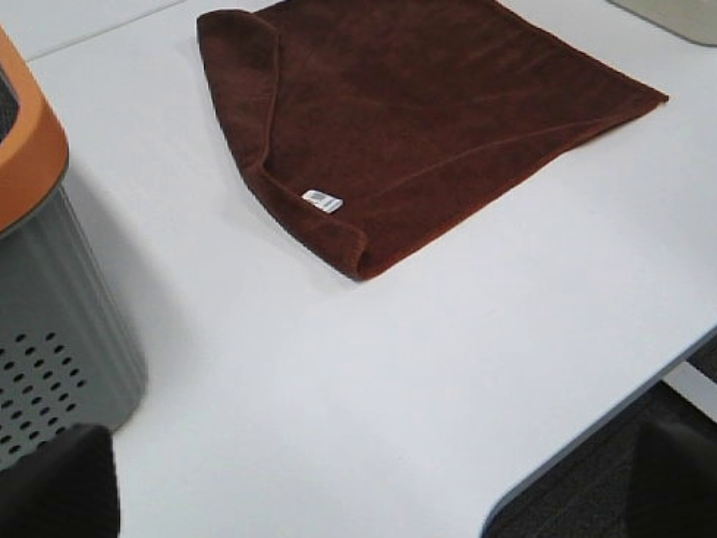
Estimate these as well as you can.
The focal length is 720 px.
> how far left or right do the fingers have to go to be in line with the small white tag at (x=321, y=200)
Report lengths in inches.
Left: 1.2 in.
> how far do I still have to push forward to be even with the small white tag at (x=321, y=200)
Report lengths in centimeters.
Approximately 40.8 cm.
